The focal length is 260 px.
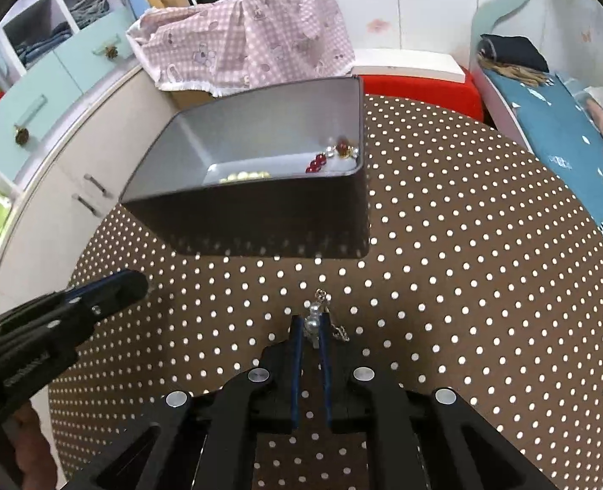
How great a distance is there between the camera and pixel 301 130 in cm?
18.5

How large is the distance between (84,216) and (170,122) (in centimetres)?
68.4

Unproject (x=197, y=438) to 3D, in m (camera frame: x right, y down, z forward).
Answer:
(-0.032, 0.058, 0.059)

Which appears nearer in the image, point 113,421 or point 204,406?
point 204,406

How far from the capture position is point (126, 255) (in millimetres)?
208

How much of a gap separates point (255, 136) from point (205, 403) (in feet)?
0.612

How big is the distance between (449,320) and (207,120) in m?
0.216

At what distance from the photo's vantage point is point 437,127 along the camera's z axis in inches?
7.63

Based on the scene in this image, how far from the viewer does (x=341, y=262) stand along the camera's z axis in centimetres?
15.3

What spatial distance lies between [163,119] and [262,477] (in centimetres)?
107.2

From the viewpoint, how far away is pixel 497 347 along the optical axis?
4.09 inches

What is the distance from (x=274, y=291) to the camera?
154 mm

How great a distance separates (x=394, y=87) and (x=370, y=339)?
3.880ft

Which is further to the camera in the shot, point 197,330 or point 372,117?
point 372,117

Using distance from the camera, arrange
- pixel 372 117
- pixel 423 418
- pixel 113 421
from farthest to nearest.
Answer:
pixel 372 117 → pixel 113 421 → pixel 423 418

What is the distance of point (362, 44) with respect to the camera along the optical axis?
3.504ft

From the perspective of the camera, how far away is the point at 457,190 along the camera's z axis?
0.158 metres

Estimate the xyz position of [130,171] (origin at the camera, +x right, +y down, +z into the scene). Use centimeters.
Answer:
(-58.4, -26.0, 73.3)

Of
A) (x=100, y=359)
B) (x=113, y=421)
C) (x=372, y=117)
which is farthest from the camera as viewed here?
(x=372, y=117)

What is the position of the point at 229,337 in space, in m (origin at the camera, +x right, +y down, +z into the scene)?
(-0.043, 0.055, 0.145)

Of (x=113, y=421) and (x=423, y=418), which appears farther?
(x=113, y=421)

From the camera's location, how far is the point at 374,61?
96.2 cm

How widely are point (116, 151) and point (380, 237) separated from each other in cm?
88.3
